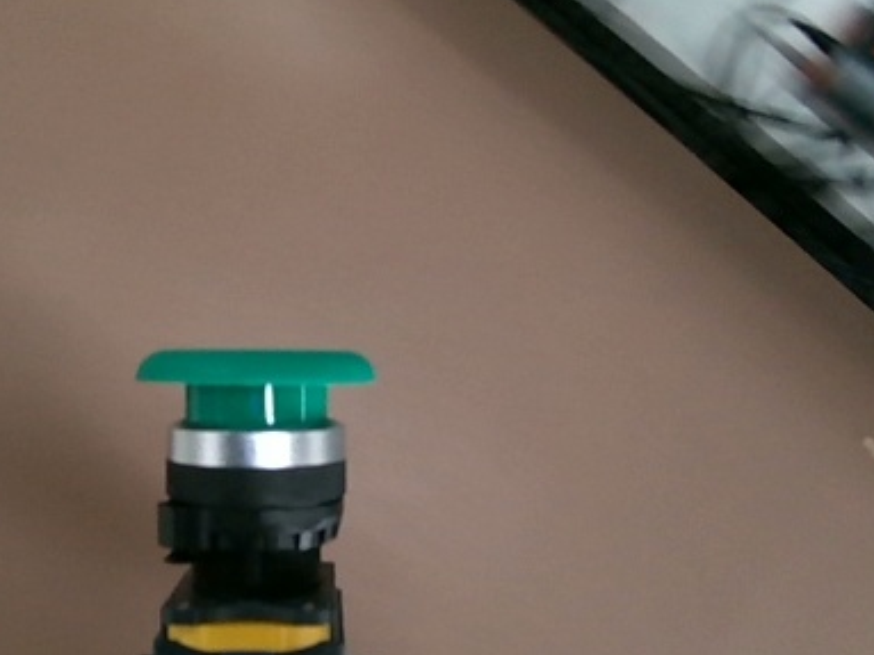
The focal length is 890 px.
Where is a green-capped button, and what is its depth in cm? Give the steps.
Position in the image: (238, 389)
Endpoints: (256, 350), (256, 430)
Apparent size = 430 - 350 = 80 px
Real size ≈ 1.2 cm
Distance from the camera = focal length × real size / apparent size = 890 × 1.2 / 80 = 13.3 cm
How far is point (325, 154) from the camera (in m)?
0.429
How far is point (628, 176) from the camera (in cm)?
44.6
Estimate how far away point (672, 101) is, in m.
0.442
